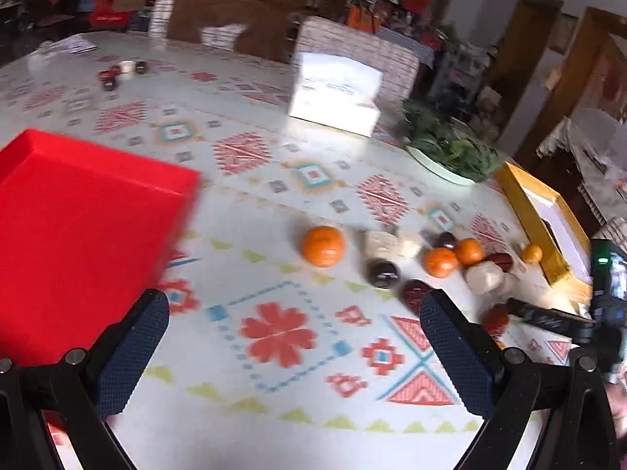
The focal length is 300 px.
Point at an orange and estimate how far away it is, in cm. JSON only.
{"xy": [321, 245], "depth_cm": 24.5}
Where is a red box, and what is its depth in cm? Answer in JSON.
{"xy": [47, 248], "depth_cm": 18.7}
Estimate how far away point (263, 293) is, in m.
0.229
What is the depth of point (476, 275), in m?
0.278
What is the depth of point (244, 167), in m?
0.341
